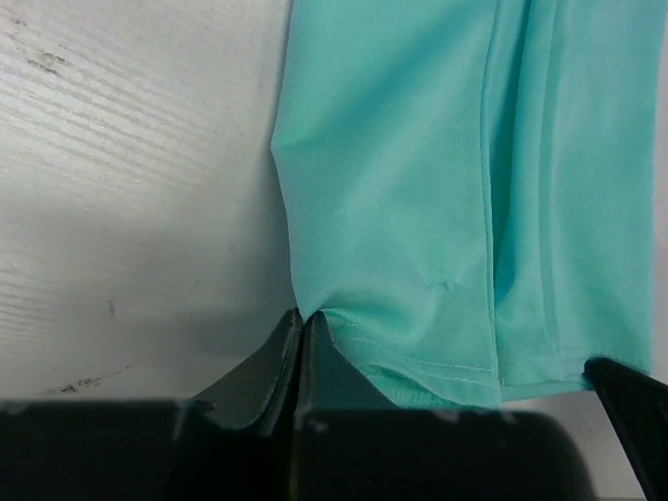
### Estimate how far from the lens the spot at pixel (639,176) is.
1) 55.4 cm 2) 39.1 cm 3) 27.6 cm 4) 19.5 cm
3) 27.6 cm

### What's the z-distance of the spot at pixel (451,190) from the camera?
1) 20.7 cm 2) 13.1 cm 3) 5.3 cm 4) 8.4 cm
1) 20.7 cm

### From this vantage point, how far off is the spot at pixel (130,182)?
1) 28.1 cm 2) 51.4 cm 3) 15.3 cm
3) 15.3 cm

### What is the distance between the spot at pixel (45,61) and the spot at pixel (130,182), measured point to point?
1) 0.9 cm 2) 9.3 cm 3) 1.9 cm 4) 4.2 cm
4) 4.2 cm

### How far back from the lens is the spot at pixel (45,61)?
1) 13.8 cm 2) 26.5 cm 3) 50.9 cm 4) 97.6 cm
1) 13.8 cm

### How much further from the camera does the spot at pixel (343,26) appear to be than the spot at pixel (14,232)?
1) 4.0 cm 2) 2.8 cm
1) 4.0 cm

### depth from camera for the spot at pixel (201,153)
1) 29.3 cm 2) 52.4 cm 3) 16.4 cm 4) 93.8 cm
3) 16.4 cm

